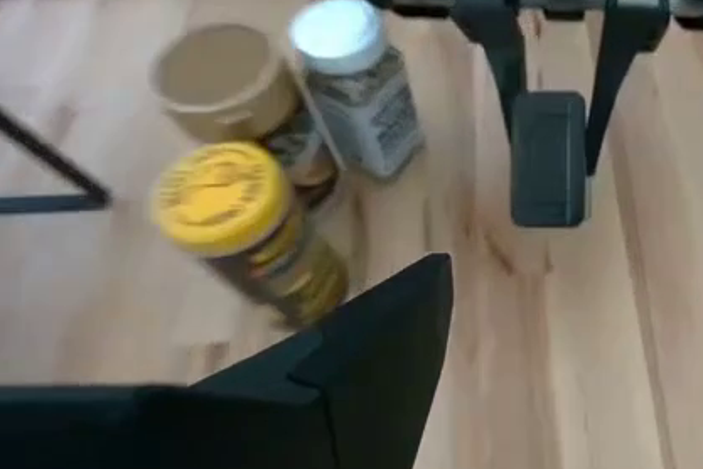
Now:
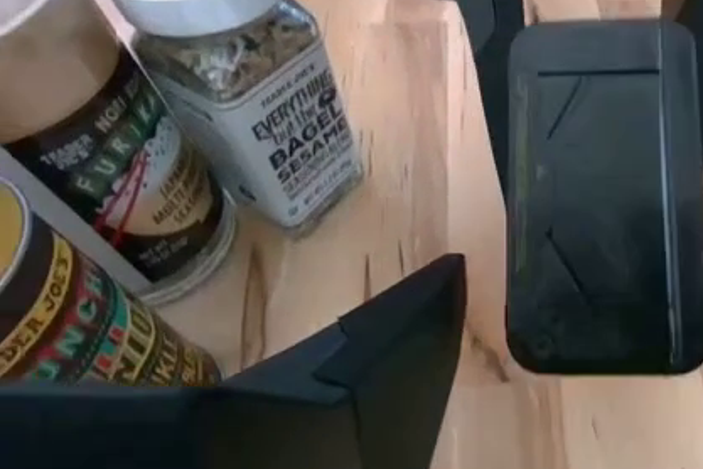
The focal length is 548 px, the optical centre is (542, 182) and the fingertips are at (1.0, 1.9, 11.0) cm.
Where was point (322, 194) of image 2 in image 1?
[402, 156]
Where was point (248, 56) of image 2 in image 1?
[370, 81]
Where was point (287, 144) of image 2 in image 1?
[386, 127]
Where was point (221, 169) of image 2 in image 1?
[342, 144]
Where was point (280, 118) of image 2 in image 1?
[383, 113]
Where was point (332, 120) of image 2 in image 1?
[408, 110]
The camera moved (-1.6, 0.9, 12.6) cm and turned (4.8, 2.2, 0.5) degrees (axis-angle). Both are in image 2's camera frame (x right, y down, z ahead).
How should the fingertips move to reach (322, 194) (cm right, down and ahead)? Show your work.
Match in image 1: (402, 156)
Lens distortion: small
Without the rotation = (402, 156) rotated by (-4.8, -2.2, -0.5) degrees = (379, 203)
Shift in x = 379 − 322 = 57 px
Pixels from centre = 379 − 542 = -163 px
Depth = (focal length × move right − pixels from centre × move ahead) ÷ shift = (548 × (-1.6) − (-163) × 12.6) ÷ 57 = (-876.8 − (-2053.8)) ÷ 57 = 1177 ÷ 57 = 20.6 cm
Right of the camera = (x − centre x) × depth ÷ focal length = (322 − 542) × 20.6 ÷ 548 = -8.3 cm
Down from the camera = (y − centre y) × depth ÷ focal length = (194 − 182) × 20.6 ÷ 548 = 0.5 cm
From the fingertips = (right, down, depth) − fingertips = (-8.3, 0.5, 20.6) − (1.0, 1.9, 11.0) = (-9.3, -1.4, 9.6) cm
Between the fingers? no
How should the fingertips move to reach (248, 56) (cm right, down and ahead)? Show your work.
Match in image 1: (370, 81)
Lens distortion: small
Without the rotation = (370, 81) rotated by (-4.8, -2.2, -0.5) degrees = (348, 128)
Shift in x = 348 − 248 = 100 px
Pixels from centre = 348 − 542 = -194 px
Depth = (focal length × move right − pixels from centre × move ahead) ÷ shift = (548 × (-1.6) − (-194) × 12.6) ÷ 100 = (-876.8 − (-2444.4)) ÷ 100 = 1567.6 ÷ 100 = 15.7 cm
Right of the camera = (x − centre x) × depth ÷ focal length = (248 − 542) × 15.7 ÷ 548 = -8.4 cm
Down from the camera = (y − centre y) × depth ÷ focal length = (56 − 182) × 15.7 ÷ 548 = -3.6 cm
From the fingertips = (right, down, depth) − fingertips = (-8.4, -3.6, 15.7) − (1.0, 1.9, 11.0) = (-9.4, -5.5, 4.7) cm
Between the fingers? no
